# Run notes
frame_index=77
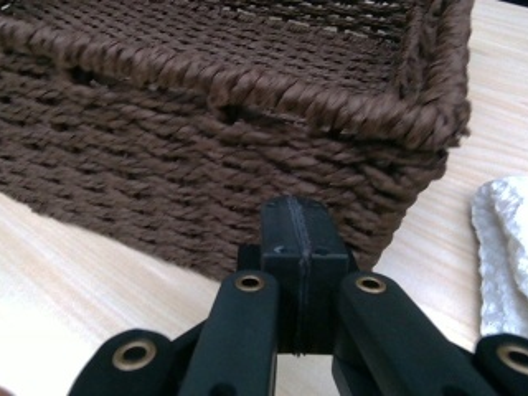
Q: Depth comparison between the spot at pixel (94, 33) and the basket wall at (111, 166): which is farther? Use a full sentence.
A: Of the spot at pixel (94, 33) and the basket wall at (111, 166), the camera is farther from the spot at pixel (94, 33).
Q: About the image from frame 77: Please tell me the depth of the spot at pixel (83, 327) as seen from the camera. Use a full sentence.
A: The distance between the camera and the spot at pixel (83, 327) comes out to 0.174 m.
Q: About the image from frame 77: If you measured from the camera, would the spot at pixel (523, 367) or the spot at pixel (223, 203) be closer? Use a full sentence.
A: Comparing the spot at pixel (523, 367) with the spot at pixel (223, 203), the nearer to the camera is the spot at pixel (523, 367).
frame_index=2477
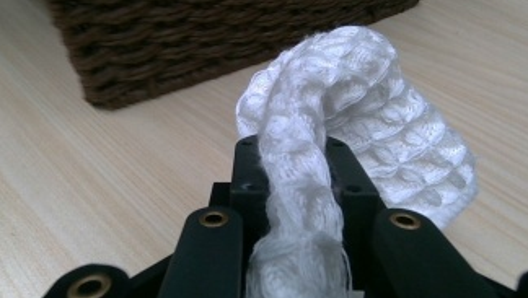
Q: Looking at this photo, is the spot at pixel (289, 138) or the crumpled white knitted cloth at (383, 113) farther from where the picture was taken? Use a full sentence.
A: Given the spot at pixel (289, 138) and the crumpled white knitted cloth at (383, 113), the farther one from the lens is the crumpled white knitted cloth at (383, 113).
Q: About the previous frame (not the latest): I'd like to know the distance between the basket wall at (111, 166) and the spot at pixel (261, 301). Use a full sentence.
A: The distance of the basket wall at (111, 166) from the spot at pixel (261, 301) is about 0.110 m.
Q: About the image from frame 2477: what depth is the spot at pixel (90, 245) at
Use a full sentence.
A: From the look of it, the spot at pixel (90, 245) is 0.154 m from the camera.
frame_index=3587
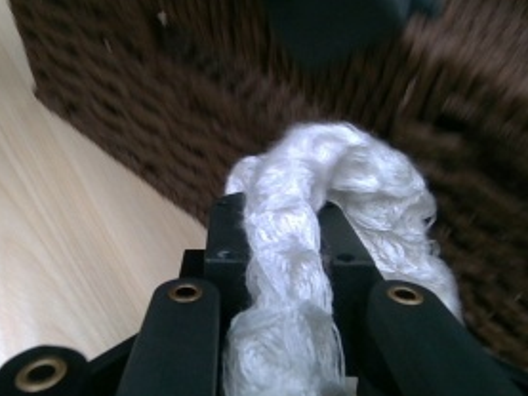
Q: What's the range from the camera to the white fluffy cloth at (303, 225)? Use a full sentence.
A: The white fluffy cloth at (303, 225) appears at a camera distance of 0.082 m.
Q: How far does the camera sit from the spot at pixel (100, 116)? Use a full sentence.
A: Seen from the camera, the spot at pixel (100, 116) lies at a depth of 0.187 m.
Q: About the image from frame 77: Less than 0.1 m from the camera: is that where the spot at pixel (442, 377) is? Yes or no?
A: Yes
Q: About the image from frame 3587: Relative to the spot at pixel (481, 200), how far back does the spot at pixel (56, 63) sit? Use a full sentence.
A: The distance from the camera to the spot at pixel (56, 63) minus the distance to the spot at pixel (481, 200) comes out to 0.085 m.
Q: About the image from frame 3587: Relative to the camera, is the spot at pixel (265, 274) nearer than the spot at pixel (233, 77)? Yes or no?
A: Yes
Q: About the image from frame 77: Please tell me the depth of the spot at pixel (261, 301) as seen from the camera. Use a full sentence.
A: The spot at pixel (261, 301) is at a depth of 0.065 m.
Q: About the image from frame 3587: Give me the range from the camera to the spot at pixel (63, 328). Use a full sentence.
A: From the lens, the spot at pixel (63, 328) is about 0.149 m away.
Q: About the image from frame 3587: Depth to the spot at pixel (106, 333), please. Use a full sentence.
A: The spot at pixel (106, 333) sits 0.151 m from the camera.
